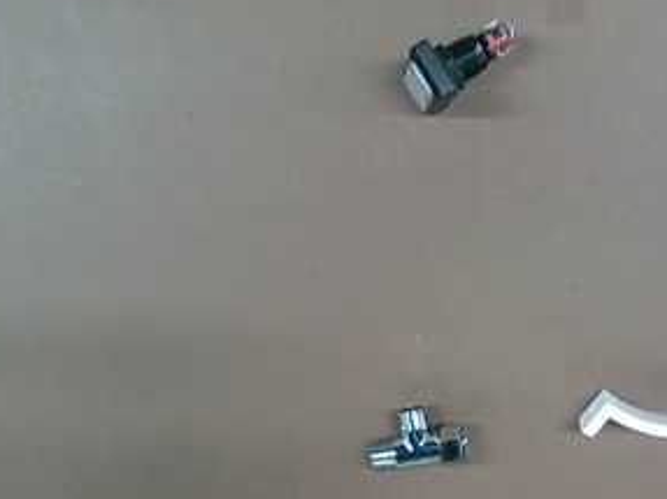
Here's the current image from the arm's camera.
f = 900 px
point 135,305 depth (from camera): 59.0cm
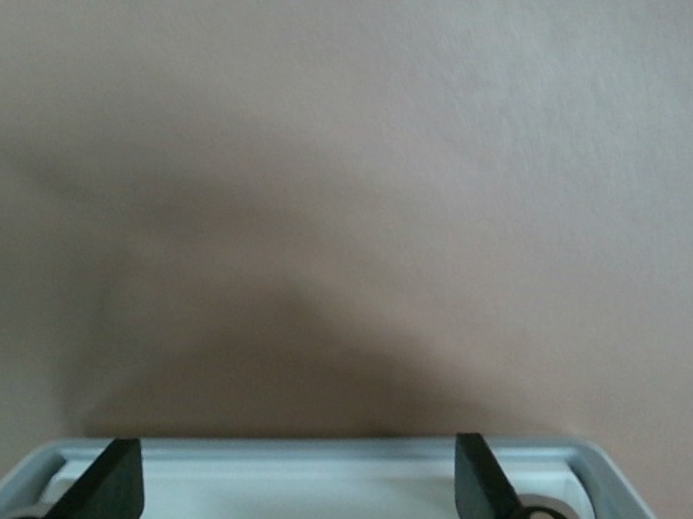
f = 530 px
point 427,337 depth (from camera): 25.7cm
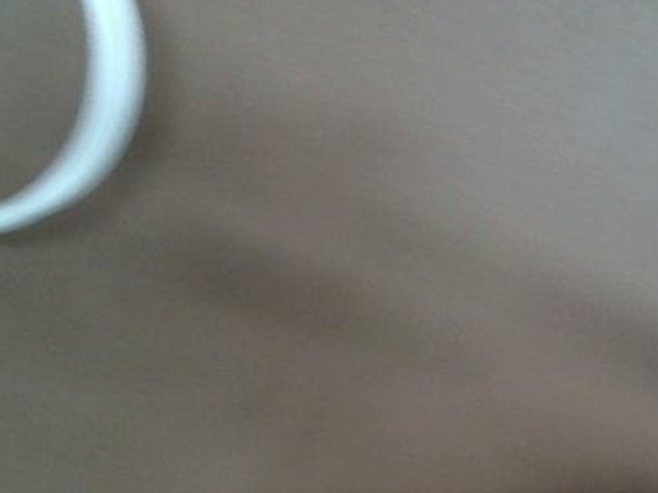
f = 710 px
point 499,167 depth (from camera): 30.8cm
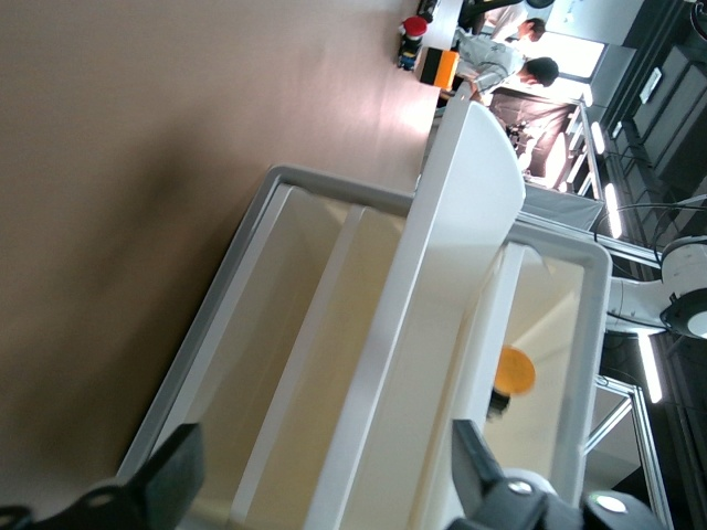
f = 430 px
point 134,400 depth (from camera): 28.8cm
